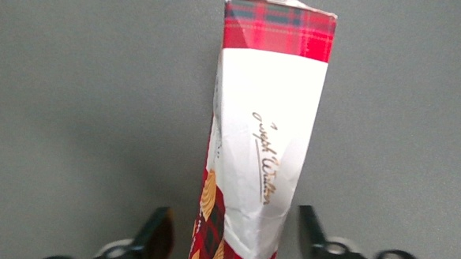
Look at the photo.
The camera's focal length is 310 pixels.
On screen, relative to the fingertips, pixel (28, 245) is lower.
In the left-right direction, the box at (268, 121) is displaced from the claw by 1.7 cm to the right.
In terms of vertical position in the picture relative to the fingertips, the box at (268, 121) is further up.
